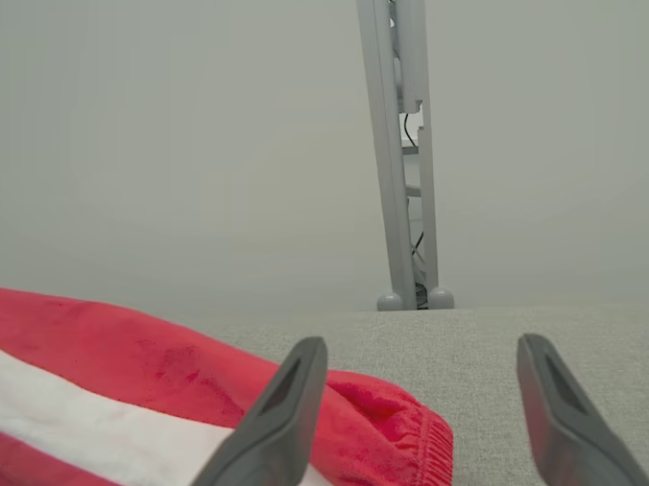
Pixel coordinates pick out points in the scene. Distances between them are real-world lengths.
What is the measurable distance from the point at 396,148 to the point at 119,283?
458mm

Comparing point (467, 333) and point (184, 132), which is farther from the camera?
point (184, 132)

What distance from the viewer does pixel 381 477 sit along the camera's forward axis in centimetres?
15.4

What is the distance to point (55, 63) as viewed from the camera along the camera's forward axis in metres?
0.664

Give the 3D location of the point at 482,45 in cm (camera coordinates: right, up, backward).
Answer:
(18.5, 23.4, -55.1)

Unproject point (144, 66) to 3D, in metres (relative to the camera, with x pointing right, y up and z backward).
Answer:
(-0.217, 0.216, -0.643)

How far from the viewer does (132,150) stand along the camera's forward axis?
686mm

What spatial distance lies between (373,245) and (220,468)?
60.3cm

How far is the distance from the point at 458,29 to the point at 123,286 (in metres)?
0.591

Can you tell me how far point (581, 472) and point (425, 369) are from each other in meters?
0.245

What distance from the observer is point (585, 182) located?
0.573m

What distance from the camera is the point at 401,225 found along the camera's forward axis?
2.149 feet

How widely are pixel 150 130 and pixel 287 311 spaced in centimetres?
30.4

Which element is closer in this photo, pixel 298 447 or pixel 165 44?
pixel 298 447

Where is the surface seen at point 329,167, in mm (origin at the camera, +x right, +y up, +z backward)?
(8, 98, -642)

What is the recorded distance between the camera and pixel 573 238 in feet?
1.978

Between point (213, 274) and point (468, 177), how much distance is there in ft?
1.281

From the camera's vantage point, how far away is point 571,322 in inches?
13.20

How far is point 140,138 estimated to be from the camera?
2.227ft

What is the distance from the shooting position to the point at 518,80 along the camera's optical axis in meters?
0.553

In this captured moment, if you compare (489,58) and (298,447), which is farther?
(489,58)

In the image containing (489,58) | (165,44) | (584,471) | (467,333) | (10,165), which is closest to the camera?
(584,471)

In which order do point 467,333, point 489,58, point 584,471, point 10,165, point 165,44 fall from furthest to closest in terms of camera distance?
point 10,165 > point 165,44 > point 489,58 > point 467,333 > point 584,471
